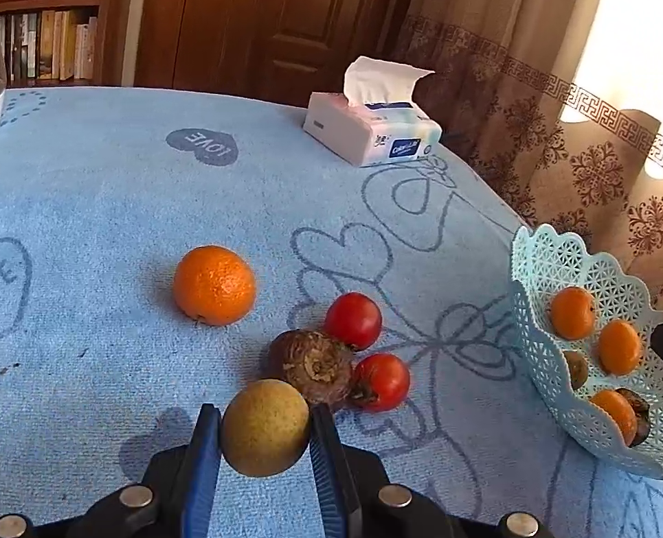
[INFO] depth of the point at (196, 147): 0.34 metres.
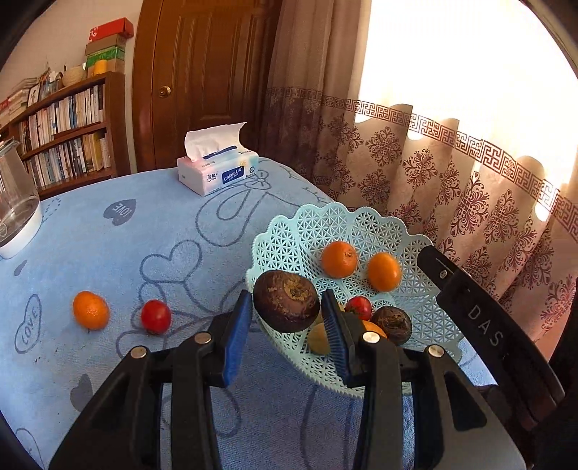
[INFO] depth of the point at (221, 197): 0.34 metres.
